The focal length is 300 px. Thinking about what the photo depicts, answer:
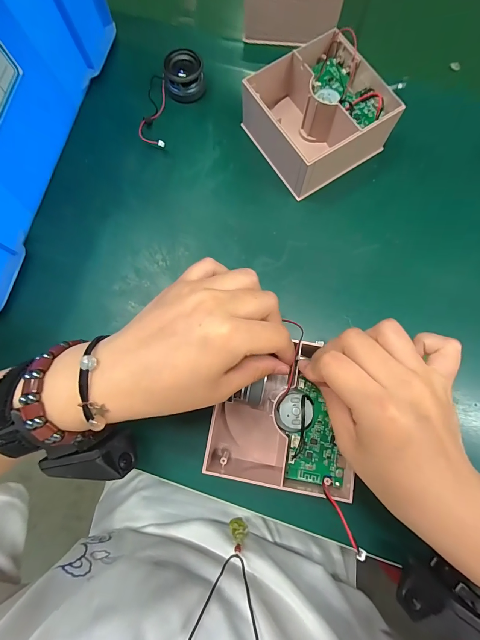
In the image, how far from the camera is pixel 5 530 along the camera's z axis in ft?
0.75

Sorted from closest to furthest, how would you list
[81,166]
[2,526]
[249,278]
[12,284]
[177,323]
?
[177,323] < [249,278] < [2,526] < [12,284] < [81,166]

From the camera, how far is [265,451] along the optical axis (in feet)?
0.80

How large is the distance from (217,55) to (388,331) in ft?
1.14

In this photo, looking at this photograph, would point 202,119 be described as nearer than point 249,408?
No

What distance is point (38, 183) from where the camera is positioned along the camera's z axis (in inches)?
11.15

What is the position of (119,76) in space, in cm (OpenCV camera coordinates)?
(-12.5, -25.2, 31.3)

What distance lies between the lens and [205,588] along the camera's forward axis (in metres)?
0.22

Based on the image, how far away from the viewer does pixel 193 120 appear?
0.31 m

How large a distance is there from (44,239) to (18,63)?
0.13 meters

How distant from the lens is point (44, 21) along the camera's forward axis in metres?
0.25

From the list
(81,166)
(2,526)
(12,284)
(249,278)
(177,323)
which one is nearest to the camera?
(177,323)

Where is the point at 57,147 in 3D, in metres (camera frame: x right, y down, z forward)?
(-0.177, -0.167, 0.294)

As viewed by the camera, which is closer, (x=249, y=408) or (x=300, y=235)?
(x=249, y=408)

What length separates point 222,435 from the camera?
9.82 inches

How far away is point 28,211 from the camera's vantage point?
0.28m

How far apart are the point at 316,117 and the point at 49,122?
0.794 feet

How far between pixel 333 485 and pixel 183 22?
1.617 ft

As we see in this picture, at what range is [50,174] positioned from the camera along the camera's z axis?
0.29 metres

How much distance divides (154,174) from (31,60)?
121 mm

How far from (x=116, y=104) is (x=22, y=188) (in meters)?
0.13

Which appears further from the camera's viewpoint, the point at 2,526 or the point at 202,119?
the point at 202,119

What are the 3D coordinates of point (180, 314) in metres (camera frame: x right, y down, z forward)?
(-0.033, -0.003, 0.169)
